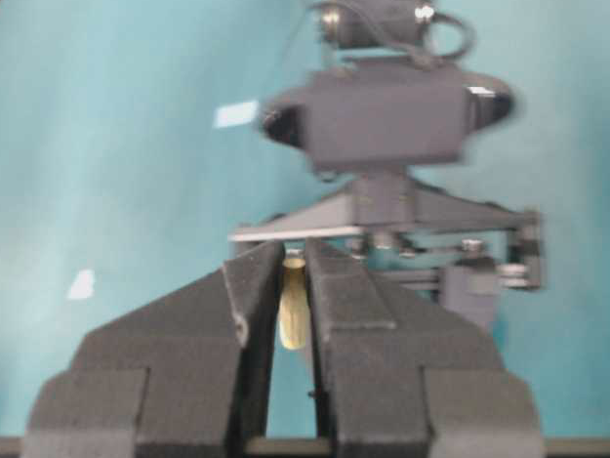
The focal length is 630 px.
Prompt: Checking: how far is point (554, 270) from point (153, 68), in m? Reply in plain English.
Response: Measured in 3D, the distance from point (554, 270) to point (153, 68) is 0.316 m.

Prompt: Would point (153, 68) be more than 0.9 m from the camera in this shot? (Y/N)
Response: N.

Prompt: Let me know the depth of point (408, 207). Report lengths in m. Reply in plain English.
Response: Point (408, 207) sits 0.301 m from the camera.

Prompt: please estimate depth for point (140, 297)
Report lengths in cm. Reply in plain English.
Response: The camera is separated from point (140, 297) by 37.8 cm.

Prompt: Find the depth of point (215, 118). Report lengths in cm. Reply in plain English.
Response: In this image, the depth of point (215, 118) is roughly 44.5 cm.

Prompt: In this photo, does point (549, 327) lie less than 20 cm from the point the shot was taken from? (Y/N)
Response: N.

